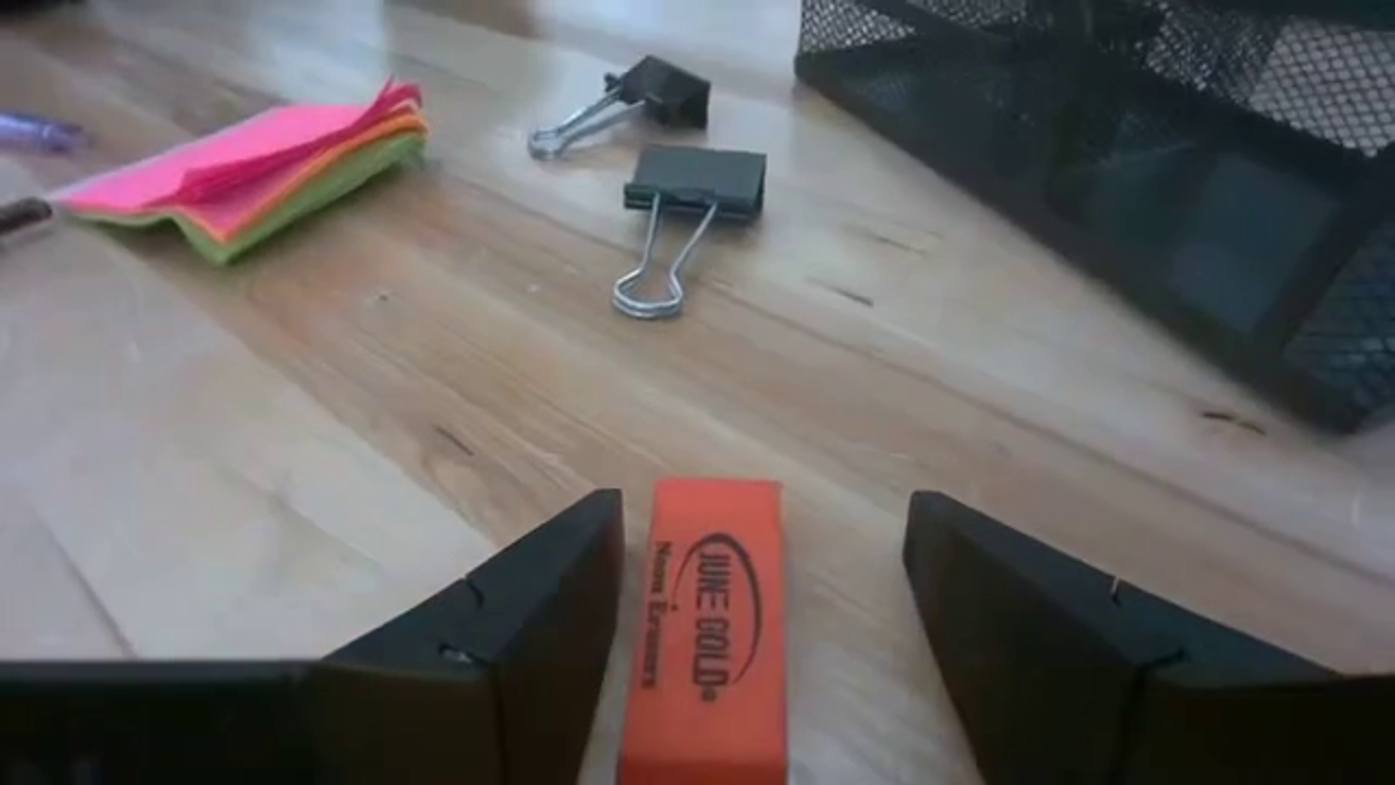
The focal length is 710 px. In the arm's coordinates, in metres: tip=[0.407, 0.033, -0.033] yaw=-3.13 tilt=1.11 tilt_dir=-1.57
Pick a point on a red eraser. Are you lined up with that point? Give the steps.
Red eraser: pixel (707, 624)
Where the gripper would land, going straight down: (768, 517)
Error right in the picture ~ -0.010 m
Error up in the picture ~ -0.026 m
Picture right, in the arm's axes = (cos(yaw), sin(yaw)) = (cos(-3.13), sin(-3.13)) = (-1.000, -0.012)
Picture up, in the arm's axes = (-sin(yaw), cos(yaw)) = (0.012, -1.000)
Move = error right * picture right + error up * picture up = -0.010 * (-1.000, -0.012) + (-0.026) * (0.012, -1.000) = (0.010, 0.026) m
Goal = tip + move = (0.407, 0.033) + (0.010, 0.026) = (0.417, 0.059) m
Distance to move = sqrt(0.010**2 + 0.026**2) = 0.028 m
Lined up (within 0.02 m)? 0.028 >= 0.02, so no
